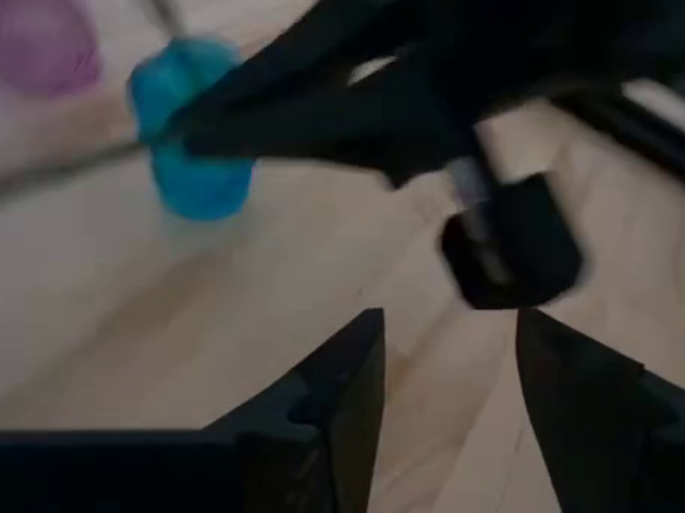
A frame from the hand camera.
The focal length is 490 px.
Prompt: Along the approach direction, how far is the pink vase past the fingertips? Roughly is fine.
Response: 22 cm

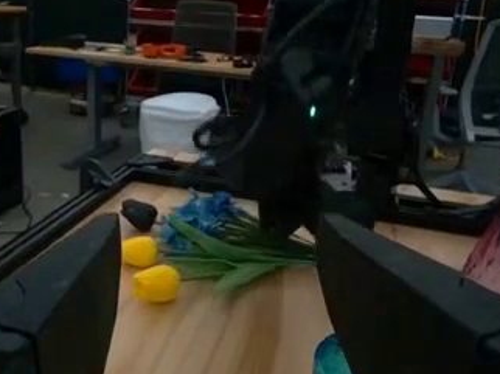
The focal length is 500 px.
Prompt: Along the approach direction, how far is the long leaf at <235, 280> past the fingertips? Roughly is fine.
Response: 34 cm

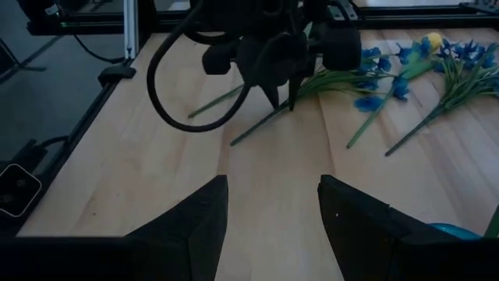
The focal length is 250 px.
Prompt: Along the approach direction, how far is the green stem at <208, 105> past the fingertips? Roughly is fine.
Response: 28 cm

